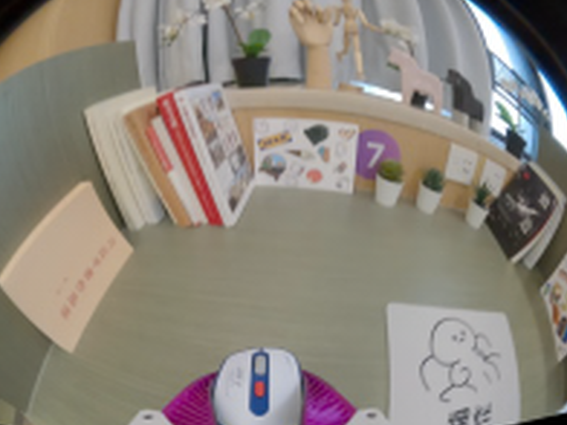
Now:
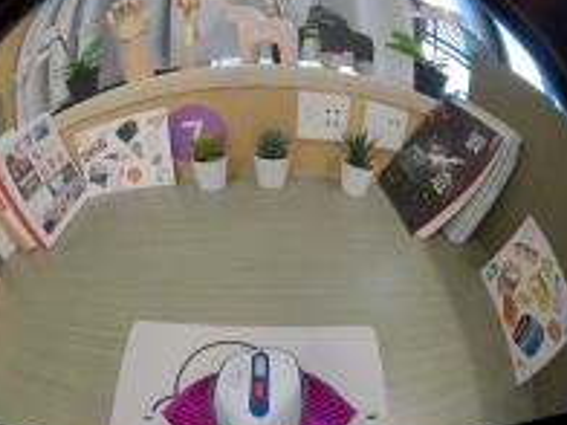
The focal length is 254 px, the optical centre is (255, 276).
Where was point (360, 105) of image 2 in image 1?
[482, 161]
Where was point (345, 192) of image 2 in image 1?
[468, 223]
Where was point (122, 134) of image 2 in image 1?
[311, 135]
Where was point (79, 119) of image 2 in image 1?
[261, 105]
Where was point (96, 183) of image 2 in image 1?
[269, 174]
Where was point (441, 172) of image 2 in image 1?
[525, 218]
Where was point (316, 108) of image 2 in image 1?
[459, 158]
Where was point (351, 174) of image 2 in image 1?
[475, 211]
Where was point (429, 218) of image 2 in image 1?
[517, 250]
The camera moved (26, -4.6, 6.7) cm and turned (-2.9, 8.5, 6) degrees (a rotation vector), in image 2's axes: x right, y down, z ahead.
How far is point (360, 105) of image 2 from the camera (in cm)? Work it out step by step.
Same point in image 1: (482, 161)
Lens distortion: too large to triangulate
Depth by eye ≈ 33.0 cm
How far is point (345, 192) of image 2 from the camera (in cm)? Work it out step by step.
Same point in image 1: (468, 223)
Lens distortion: too large to triangulate
Depth by eye ≈ 41.3 cm
